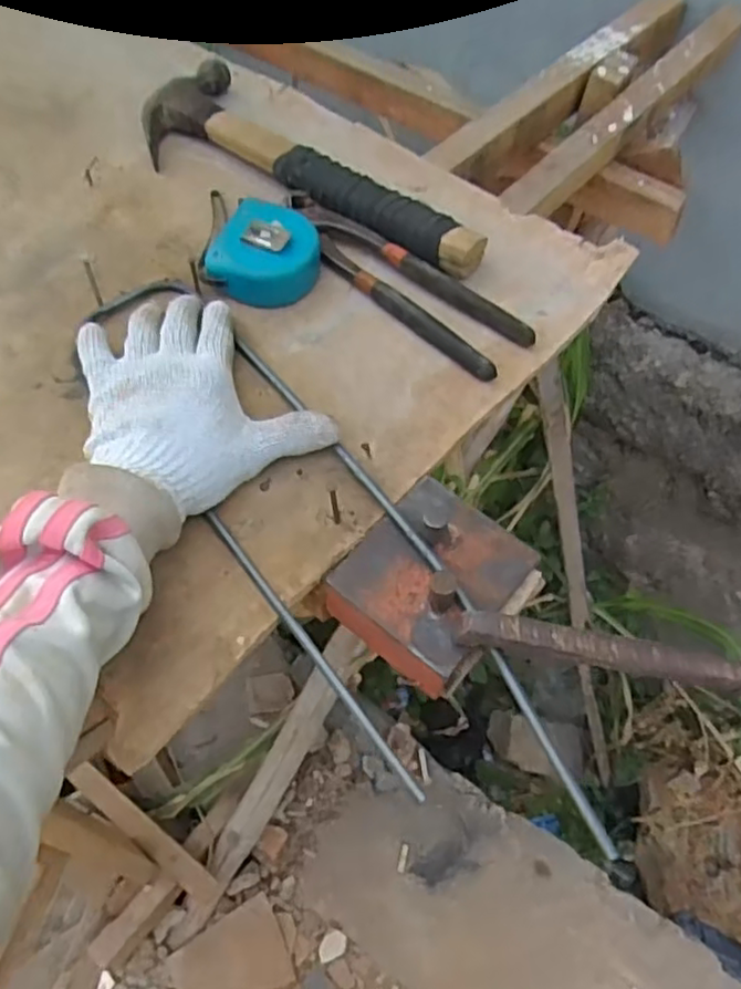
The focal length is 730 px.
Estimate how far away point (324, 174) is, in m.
0.58
